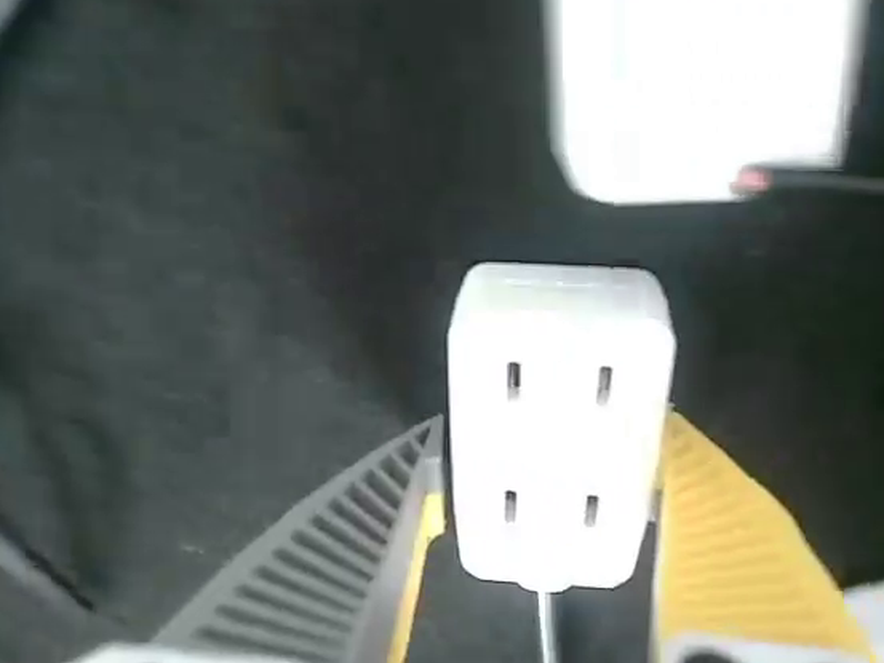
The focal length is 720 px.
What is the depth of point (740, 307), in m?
0.113
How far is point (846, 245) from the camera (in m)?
0.108
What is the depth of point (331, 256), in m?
0.109
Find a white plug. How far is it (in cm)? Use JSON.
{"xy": [560, 350], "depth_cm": 9.6}
